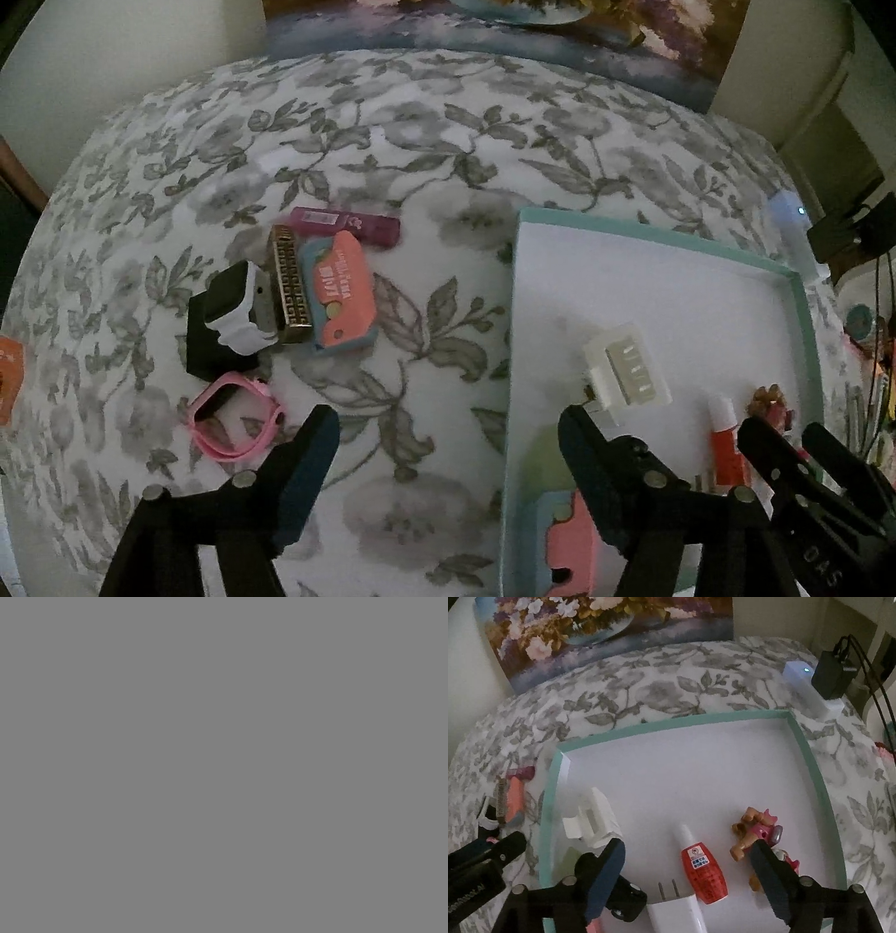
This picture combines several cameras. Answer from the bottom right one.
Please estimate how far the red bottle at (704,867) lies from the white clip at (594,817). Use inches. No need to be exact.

4 inches.

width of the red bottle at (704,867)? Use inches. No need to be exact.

1 inch.

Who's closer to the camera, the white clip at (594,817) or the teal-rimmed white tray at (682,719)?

The white clip.

